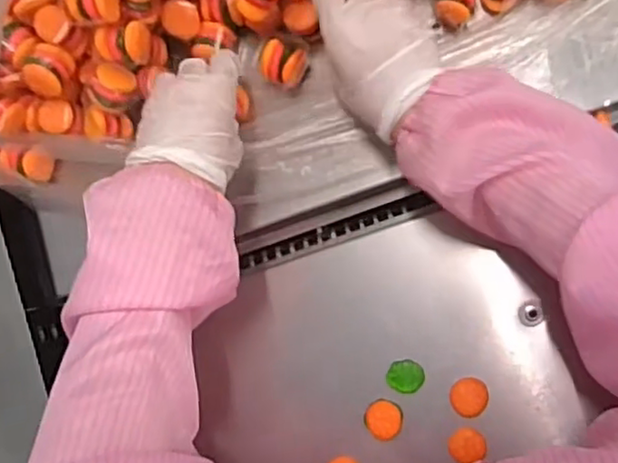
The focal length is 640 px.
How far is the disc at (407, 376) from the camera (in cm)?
49.1
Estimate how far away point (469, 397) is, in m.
0.487
